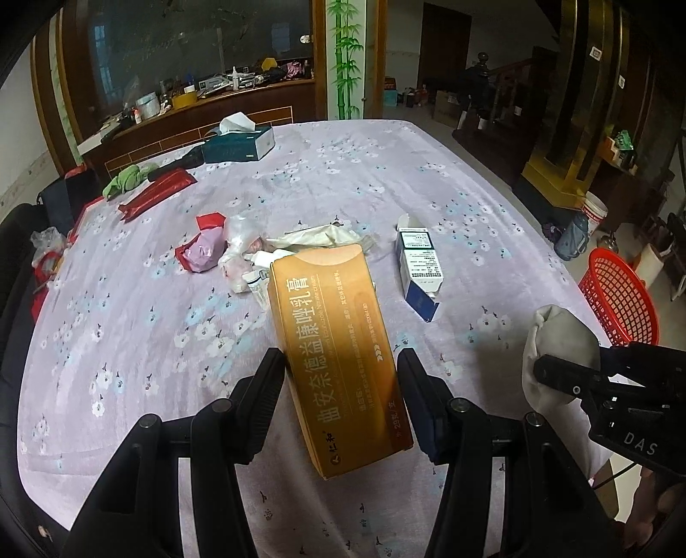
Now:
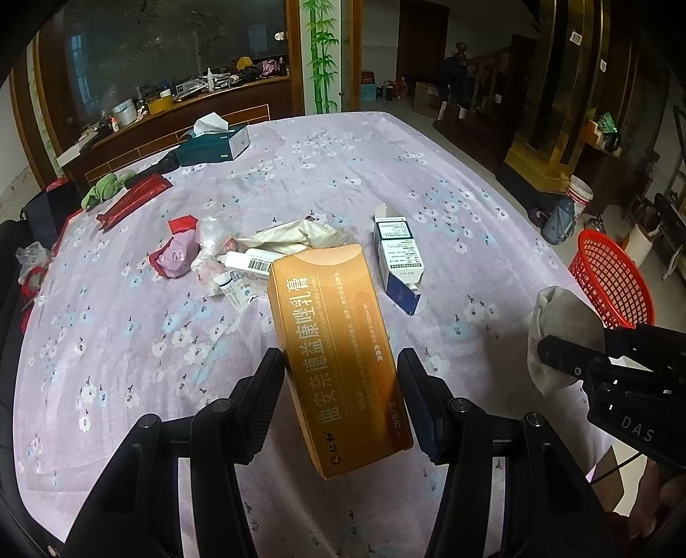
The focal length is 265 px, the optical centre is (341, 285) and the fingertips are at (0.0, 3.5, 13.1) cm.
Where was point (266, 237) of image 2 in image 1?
[294, 239]
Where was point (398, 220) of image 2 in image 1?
[420, 231]
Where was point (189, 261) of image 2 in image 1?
[215, 257]
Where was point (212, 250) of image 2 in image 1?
[240, 248]
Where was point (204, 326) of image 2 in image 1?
[228, 321]
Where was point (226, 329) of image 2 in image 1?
[250, 325]
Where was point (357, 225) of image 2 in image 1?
[380, 233]
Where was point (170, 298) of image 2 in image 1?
[194, 292]
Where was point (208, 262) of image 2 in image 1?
[236, 259]
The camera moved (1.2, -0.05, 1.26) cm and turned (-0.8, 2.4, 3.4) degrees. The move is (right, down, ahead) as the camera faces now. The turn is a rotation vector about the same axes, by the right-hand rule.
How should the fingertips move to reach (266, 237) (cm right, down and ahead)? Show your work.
Same point in image 1: (294, 239)
Lens distortion: too large to triangulate
Depth ≈ 25.3 cm
Right of the camera ≈ -7.5 cm
Down from the camera ≈ -4.8 cm
From the fingertips = (right, down, depth) - fingertips = (-7.5, -4.8, 25.3) - (0.0, 3.5, 13.1) = (-7.5, -8.3, 12.2) cm
If I closed now, would that point be between the fingertips? no
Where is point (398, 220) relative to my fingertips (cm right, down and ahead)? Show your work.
Same point in image 1: (420, 231)
Lens distortion: small
Corrected for the turn = (420, 231) rotated by (0.8, -2.4, -3.4) degrees = (405, 224)
Parallax in x = 405 - 398 = 7 px, too small to triangulate
Depth ≈ 27.2 cm
Right of the camera ≈ 6.0 cm
Down from the camera ≈ -7.0 cm
From the fingertips = (right, down, depth) - fingertips = (6.0, -7.0, 27.2) - (0.0, 3.5, 13.1) = (6.0, -10.5, 14.1) cm
If I closed now, would that point be between the fingertips? no
